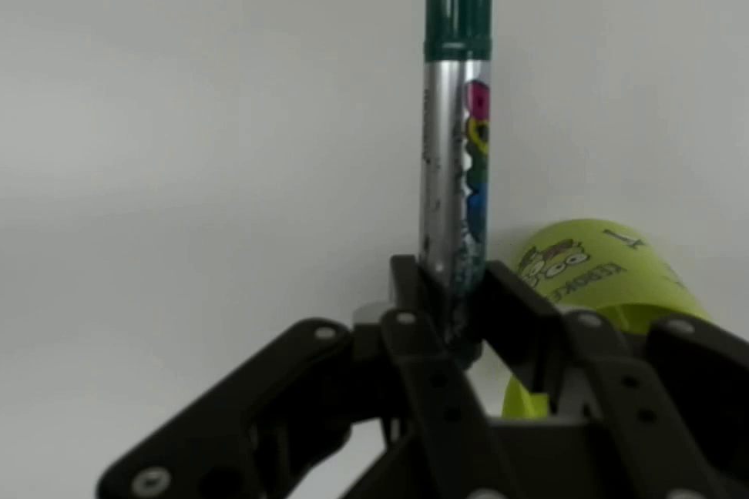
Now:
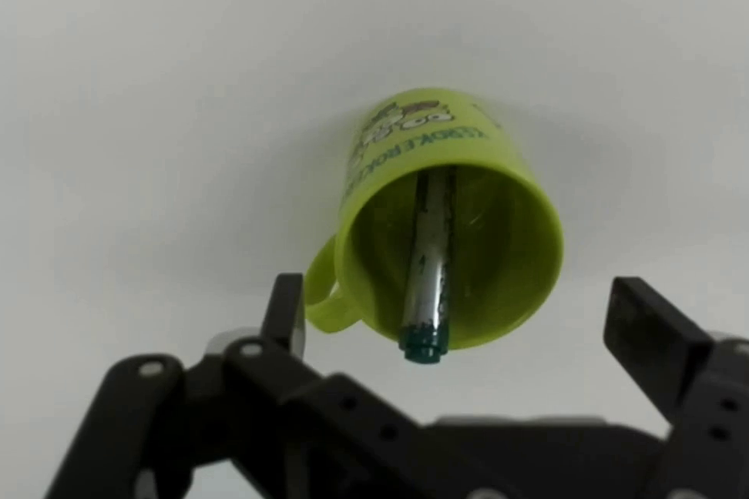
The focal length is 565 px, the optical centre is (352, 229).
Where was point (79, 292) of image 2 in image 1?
hidden
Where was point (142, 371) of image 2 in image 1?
on the gripper
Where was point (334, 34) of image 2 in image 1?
[560, 192]
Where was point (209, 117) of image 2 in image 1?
hidden
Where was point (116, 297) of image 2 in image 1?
hidden
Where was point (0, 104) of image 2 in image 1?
[257, 195]
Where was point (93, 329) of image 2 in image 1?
hidden
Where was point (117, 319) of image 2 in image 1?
hidden
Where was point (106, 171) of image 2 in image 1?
[326, 263]
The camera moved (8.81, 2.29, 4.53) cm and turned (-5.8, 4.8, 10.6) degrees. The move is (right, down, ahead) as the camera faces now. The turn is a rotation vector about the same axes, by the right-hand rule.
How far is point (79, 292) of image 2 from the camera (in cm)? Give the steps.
Same point in image 1: hidden, so can't triangulate
Depth by eye ≈ 34.4 cm
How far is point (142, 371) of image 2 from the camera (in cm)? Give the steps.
Same point in image 1: it moves with the camera, so can't triangulate
Depth by eye ≈ 10.6 cm
